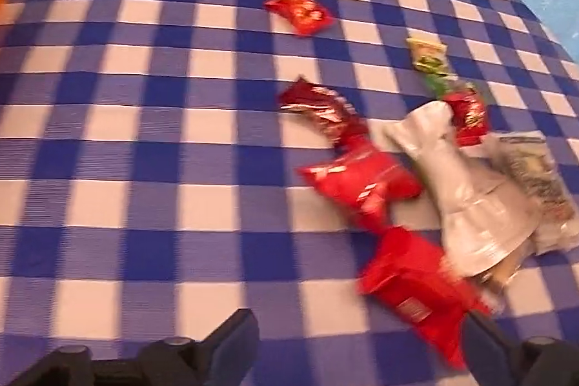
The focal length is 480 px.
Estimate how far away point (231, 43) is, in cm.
30.5
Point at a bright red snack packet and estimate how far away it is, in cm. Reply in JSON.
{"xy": [298, 6], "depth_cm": 33.0}
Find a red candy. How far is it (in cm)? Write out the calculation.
Position in the image: (409, 275)
Endpoints: (406, 321), (451, 267)
Apparent span = √((451 - 406)² + (321 - 267)²) = 70 px
True span ≈ 3.3 cm
Distance from the camera = focal length · true span / apparent span = 480 · 3.3 / 70 = 22.6 cm
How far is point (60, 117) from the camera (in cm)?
23.0
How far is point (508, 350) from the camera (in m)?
0.107
